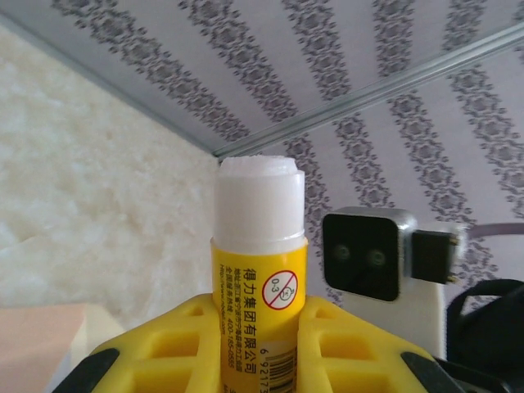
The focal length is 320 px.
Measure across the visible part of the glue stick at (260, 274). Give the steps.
Actual size: about 2.3 cm
Edges: (213, 274), (305, 274)
Size in pixels = 305 - 213 = 92 px
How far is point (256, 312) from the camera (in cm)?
7.4
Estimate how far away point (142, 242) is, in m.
0.480
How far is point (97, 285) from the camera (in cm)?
38.4
